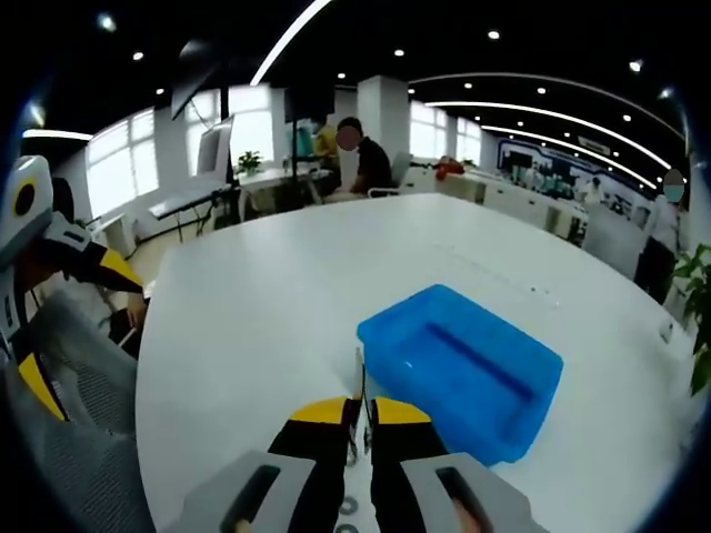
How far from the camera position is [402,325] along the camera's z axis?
0.24 metres

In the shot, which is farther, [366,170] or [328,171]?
[328,171]

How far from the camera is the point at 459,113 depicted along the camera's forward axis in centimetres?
445.5

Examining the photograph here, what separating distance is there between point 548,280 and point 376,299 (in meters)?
0.37

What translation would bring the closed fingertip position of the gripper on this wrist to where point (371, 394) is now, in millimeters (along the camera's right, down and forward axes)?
(8, 38, 69)

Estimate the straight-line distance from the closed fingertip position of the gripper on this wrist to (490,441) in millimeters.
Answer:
89

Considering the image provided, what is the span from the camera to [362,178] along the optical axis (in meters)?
1.83

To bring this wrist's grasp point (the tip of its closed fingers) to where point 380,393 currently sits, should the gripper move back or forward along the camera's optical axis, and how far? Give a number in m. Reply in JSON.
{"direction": "forward", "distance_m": 0.069}

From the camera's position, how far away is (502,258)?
1.451ft

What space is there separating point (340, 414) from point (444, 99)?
5876 millimetres

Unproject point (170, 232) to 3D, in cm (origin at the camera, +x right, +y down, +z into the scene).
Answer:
(-336.3, -91.5, 314.4)

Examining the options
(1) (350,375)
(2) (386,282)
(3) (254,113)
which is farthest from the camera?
(3) (254,113)

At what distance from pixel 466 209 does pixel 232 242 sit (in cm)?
80.1

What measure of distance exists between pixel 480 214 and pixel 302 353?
0.79 meters

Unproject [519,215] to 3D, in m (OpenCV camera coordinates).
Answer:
(1.693, -0.712, 1.974)

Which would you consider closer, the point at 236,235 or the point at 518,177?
the point at 236,235

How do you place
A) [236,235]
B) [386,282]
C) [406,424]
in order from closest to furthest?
[406,424] < [386,282] < [236,235]

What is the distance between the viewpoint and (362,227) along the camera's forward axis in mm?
573

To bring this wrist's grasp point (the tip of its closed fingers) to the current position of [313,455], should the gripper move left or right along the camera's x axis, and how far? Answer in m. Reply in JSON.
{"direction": "left", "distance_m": 0.017}

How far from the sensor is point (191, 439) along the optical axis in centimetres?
13.3

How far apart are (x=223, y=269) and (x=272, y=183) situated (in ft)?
5.66

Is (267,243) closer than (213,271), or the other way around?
(213,271)

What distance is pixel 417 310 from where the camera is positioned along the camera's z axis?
0.24 metres

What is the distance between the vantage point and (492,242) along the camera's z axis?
1.692ft

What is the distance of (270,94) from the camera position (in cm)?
299.8

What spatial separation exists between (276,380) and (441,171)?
3.07 metres

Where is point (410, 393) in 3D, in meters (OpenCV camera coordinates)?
(0.040, 0.085, 0.165)
